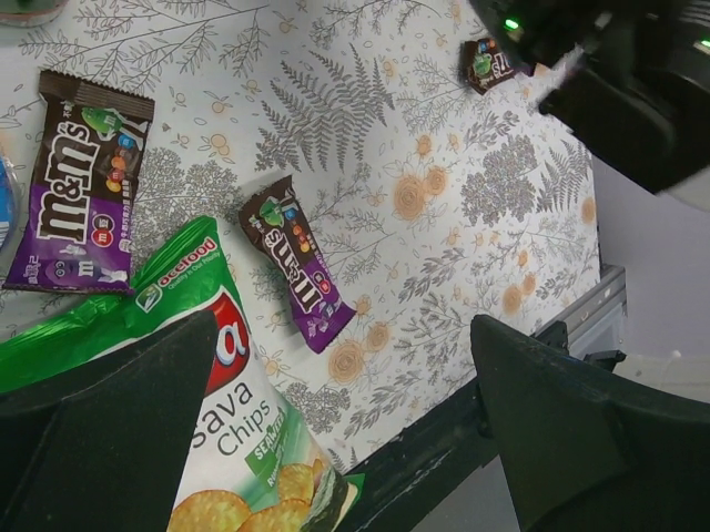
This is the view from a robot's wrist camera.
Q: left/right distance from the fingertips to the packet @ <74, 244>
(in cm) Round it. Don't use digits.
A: fifteen centimetres to the left
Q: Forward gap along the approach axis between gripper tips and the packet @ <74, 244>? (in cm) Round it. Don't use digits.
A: eight centimetres
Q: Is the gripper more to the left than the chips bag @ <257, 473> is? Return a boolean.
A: false
